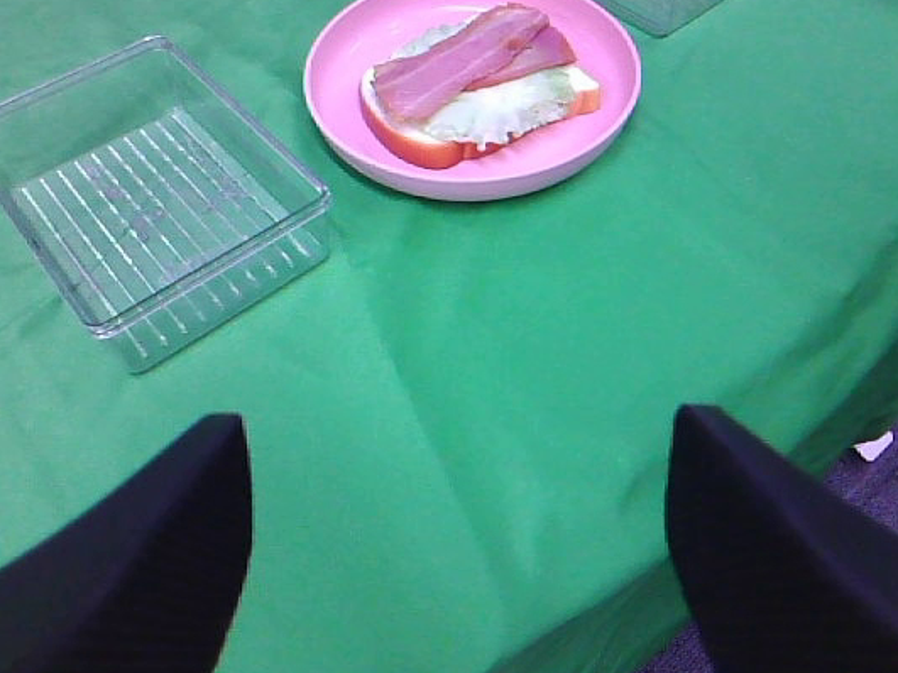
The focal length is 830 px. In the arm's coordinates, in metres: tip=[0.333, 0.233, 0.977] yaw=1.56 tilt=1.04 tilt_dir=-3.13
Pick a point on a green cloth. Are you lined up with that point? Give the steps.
Green cloth: pixel (460, 394)
Spot straight below the gripper: below the image
Error right in the image ≈ -0.002 m
Error up in the image ≈ 0.148 m
Image right, in the arm's axes = (cos(yaw), sin(yaw)) = (cos(1.56), sin(1.56)) = (0.011, 1.000)
Image up, in the arm's axes = (-sin(yaw), cos(yaw)) = (-1.000, 0.011)
Move = error right · image right + error up · image up = -0.002 · (0.011, 1.000) + 0.148 · (-1.000, 0.011) = (-0.148, 0.000) m
Target = tip + move = (0.333, 0.233) + (-0.148, 0.000) = (0.185, 0.233) m
Length of the move = √((-0.148)² + 0.000²) = 0.148 m
Lined up (within 0.02 m)? 0.148 ≥ 0.02, so no
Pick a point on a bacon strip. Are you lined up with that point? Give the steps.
Bacon strip: pixel (415, 87)
Spot straight below the gripper: below the image
Error right in the image ≈ -0.028 m
Error up in the image ≈ 0.347 m
Image right, in the arm's axes = (cos(yaw), sin(yaw)) = (cos(1.56), sin(1.56)) = (0.011, 1.000)
Image up, in the arm's axes = (-sin(yaw), cos(yaw)) = (-1.000, 0.011)
Move = error right · image right + error up · image up = -0.028 · (0.011, 1.000) + 0.347 · (-1.000, 0.011) = (-0.347, -0.024) m
Target = tip + move = (0.333, 0.233) + (-0.347, -0.024) = (-0.014, 0.209) m
Length of the move = √((-0.347)² + (-0.024)²) = 0.348 m
Lined up (within 0.02 m)? 0.348 ≥ 0.02, so no
